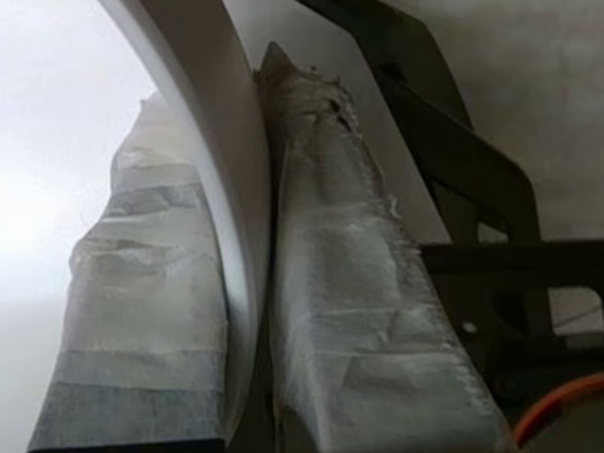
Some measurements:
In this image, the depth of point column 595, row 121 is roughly 71.7 centimeters.
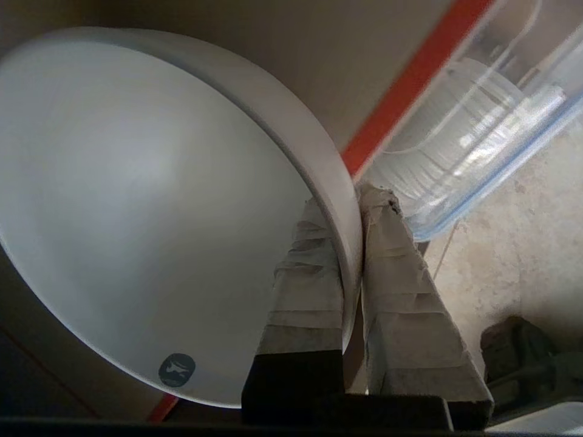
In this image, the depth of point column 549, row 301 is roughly 59.6 centimeters.
